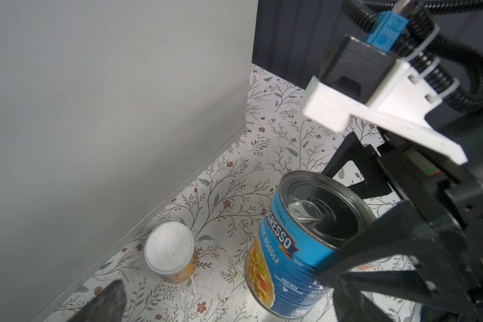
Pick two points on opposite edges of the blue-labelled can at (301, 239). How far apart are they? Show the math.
Real size ≈ 13.0 cm
Opposite edges: (260, 303), (338, 183)
Size in the image = sqrt((338 - 260)^2 + (303 - 183)^2) = 143 px
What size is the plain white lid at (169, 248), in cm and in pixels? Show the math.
Real size ≈ 6.6 cm
Opposite edges: (144, 248), (194, 248)
Size in the image = 194 - 144 = 50 px
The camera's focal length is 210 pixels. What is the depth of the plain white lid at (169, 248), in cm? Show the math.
Depth = focal length * real size / size in the image = 210 * 6.6 / 50 = 27.7 cm
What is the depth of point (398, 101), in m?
0.127
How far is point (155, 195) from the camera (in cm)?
35.5
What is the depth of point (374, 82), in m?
0.114
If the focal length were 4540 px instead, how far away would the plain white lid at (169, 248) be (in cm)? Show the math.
Depth = focal length * real size / size in the image = 4540 * 6.6 / 50 = 599.3 cm
